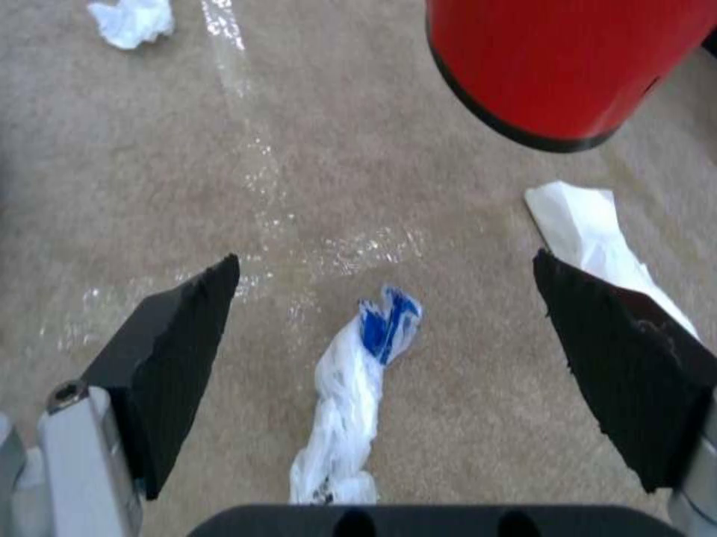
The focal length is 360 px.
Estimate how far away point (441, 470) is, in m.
0.326
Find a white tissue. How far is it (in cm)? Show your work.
Position in the image: (128, 23)
Endpoints: (98, 27), (173, 19)
Apparent span = sqrt((173 - 98)**2 + (27 - 19)**2) = 75 px
Physical span ~ 9.2 cm
Distance from the camera = focal length * physical span / apparent span = 360 * 9.2 / 75 = 44.2 cm
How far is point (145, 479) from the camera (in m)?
0.072
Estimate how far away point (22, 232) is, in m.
0.332
